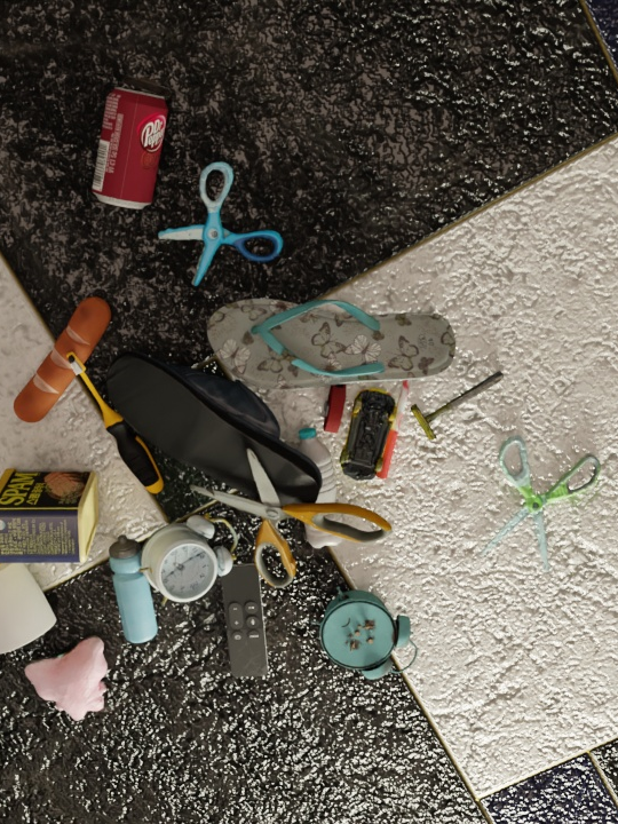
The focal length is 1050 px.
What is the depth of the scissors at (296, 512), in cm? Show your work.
Edge pixels: (193, 487), (390, 531)
Physical size across the view ≈ 22.4 cm
Size in the image = √((390 − 193)² + (531 − 487)²) = 202 px
Depth = focal length × physical size ÷ size in the image = 1050 × 22.4 ÷ 202 = 116.4 cm
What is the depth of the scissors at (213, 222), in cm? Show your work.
Edge pixels: (206, 165), (274, 260)
Physical size across the view ≈ 12.5 cm
Size in the image = √((274 − 206)² + (260 − 165)²) = 117 px
Depth = focal length × physical size ÷ size in the image = 1050 × 12.5 ÷ 117 = 112.2 cm
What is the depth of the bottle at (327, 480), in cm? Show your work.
Edge pixels: (313, 427), (321, 548)
Physical size across the view ≈ 13.7 cm
Size in the image = √((321 − 313)² + (548 − 427)²) = 121 px
Depth = focal length × physical size ÷ size in the image = 1050 × 13.7 ÷ 121 = 118.9 cm
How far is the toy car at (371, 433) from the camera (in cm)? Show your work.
Edge pixels: (381, 389), (359, 479)
Physical size across the view ≈ 10.4 cm
Size in the image = √((381 − 359)² + (479 − 389)²) = 93 px
Depth = focal length × physical size ÷ size in the image = 1050 × 10.4 ÷ 93 = 117.4 cm
